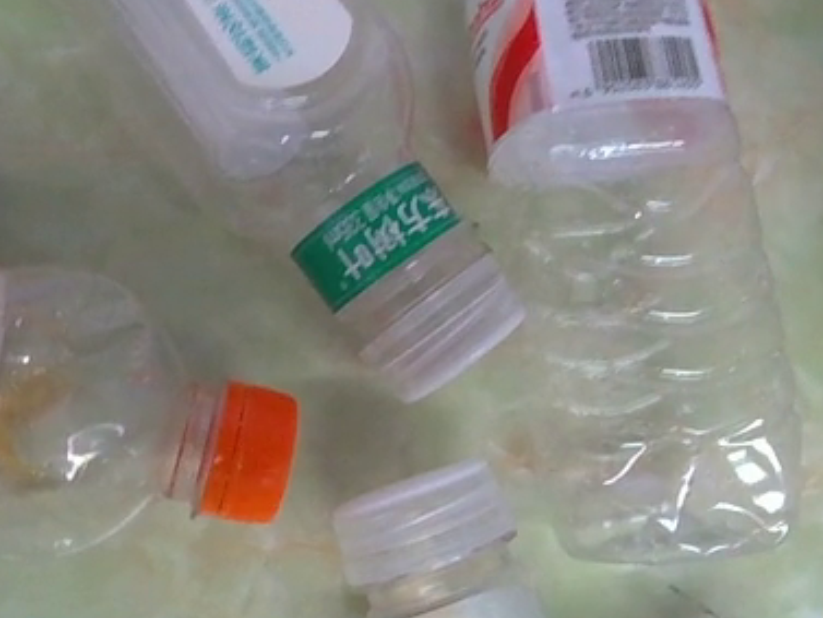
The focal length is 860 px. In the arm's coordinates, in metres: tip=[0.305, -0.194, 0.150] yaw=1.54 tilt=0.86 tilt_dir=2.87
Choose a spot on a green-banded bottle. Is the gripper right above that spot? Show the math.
Green-banded bottle: at (252, 66)
Spot straight below the gripper: (260, 533)
Gap right in the image ≈ -0.016 m
Gap up in the image ≈ 0.098 m
Image right, in the arm's axes = (cos(yaw), sin(yaw)) = (cos(1.54), sin(1.54)) = (0.031, 1.000)
Image up, in the arm's axes = (-sin(yaw), cos(yaw)) = (-1.000, 0.031)
Move = gap right × image right + gap up × image up = -0.016 × (0.031, 1.000) + 0.098 × (-1.000, 0.031) = (-0.098, -0.013) m
Target = tip + move = (0.305, -0.194) + (-0.098, -0.013) = (0.207, -0.207) m
Length of the move = √((-0.098)² + (-0.013)²) = 0.099 m
Lined up (within 0.02 m)? 0.099 ≥ 0.02, so no
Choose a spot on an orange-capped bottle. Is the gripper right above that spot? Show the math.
Orange-capped bottle: at (22, 394)
Spot straight below the gripper: (260, 533)
Gap right in the image ≈ -0.055 m
Gap up in the image ≈ 0.024 m
Image right, in the arm's axes = (cos(yaw), sin(yaw)) = (cos(1.54), sin(1.54)) = (0.031, 1.000)
Image up, in the arm's axes = (-sin(yaw), cos(yaw)) = (-1.000, 0.031)
Move = gap right × image right + gap up × image up = -0.055 × (0.031, 1.000) + 0.024 × (-1.000, 0.031) = (-0.026, -0.054) m
Target = tip + move = (0.305, -0.194) + (-0.026, -0.054) = (0.279, -0.248) m
Length of the move = √((-0.026)² + (-0.054)²) = 0.060 m
Lined up (within 0.02 m)? 0.060 ≥ 0.02, so no
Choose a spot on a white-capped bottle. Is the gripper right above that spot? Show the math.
White-capped bottle: at (623, 284)
Spot straight below the gripper: (260, 533)
Gap right in the image ≈ 0.088 m
Gap up in the image ≈ 0.065 m
Image right, in the arm's axes = (cos(yaw), sin(yaw)) = (cos(1.54), sin(1.54)) = (0.031, 1.000)
Image up, in the arm's axes = (-sin(yaw), cos(yaw)) = (-1.000, 0.031)
Move = gap right × image right + gap up × image up = 0.088 × (0.031, 1.000) + 0.065 × (-1.000, 0.031) = (-0.062, 0.090) m
Target = tip + move = (0.305, -0.194) + (-0.062, 0.090) = (0.243, -0.104) m
Length of the move = √((-0.062)² + 0.090²) = 0.109 m
Lined up (within 0.02 m)? 0.109 ≥ 0.02, so no
